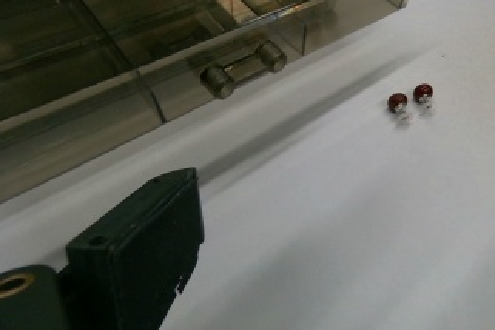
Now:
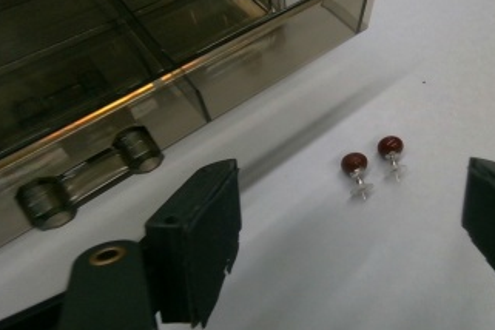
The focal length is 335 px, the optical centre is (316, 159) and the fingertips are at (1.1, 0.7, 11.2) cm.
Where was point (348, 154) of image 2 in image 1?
[393, 94]
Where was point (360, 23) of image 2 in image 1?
[402, 1]
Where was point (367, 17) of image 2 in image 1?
out of view
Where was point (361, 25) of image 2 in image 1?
[402, 3]
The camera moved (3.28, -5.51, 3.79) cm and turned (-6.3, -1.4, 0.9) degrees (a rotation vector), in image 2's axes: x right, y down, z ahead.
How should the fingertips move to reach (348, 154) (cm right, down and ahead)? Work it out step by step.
Match in image 1: (393, 94)
Lens distortion: small
With the camera's turn undone = (393, 94) rotated by (6.3, 1.4, -0.9) degrees = (403, 53)
Shift in y = 53 - 154 = -101 px
Pixels from centre = 53 - 159 = -106 px
Depth = (focal length · move down - pixels from centre · move ahead) / shift = (335 · (-5.51) - (-106) · 3.79) / (-101) = (-1845.85 - (-401.74)) / (-101) = -1444.11 / (-101) = 14.3 cm
Right of the camera = (x - centre x) · depth / focal length = (348 - 316) · 14.3 / 335 = 1.4 cm
Down from the camera = (y - centre y) · depth / focal length = (154 - 159) · 14.3 / 335 = -0.2 cm
From the fingertips = (right, down, depth) - fingertips = (1.4, -0.2, 14.3) - (1.1, 0.7, 11.2) = (0.3, -0.9, 3.1) cm
Between the fingers? no
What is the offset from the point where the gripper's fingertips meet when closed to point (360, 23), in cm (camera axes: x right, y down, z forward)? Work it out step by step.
Match in image 1: (402, 1)
Lens distortion: small
With the camera's turn undone = (402, 1) rotated by (6.3, 1.4, -0.9) degrees = (413, -50)
Shift in y = -50 - 23 = -73 px
Pixels from centre = -50 - 159 = -209 px
Depth = (focal length · move down - pixels from centre · move ahead) / shift = (335 · (-5.51) - (-209) · 3.79) / (-73) = (-1845.85 - (-792.11)) / (-73) = -1053.74 / (-73) = 14.4 cm
Right of the camera = (x - centre x) · depth / focal length = (360 - 316) · 14.4 / 335 = 1.9 cm
Down from the camera = (y - centre y) · depth / focal length = (23 - 159) · 14.4 / 335 = -5.8 cm
From the fingertips = (right, down, depth) - fingertips = (1.9, -5.8, 14.4) - (1.1, 0.7, 11.2) = (0.8, -6.5, 3.2) cm
Between the fingers? no
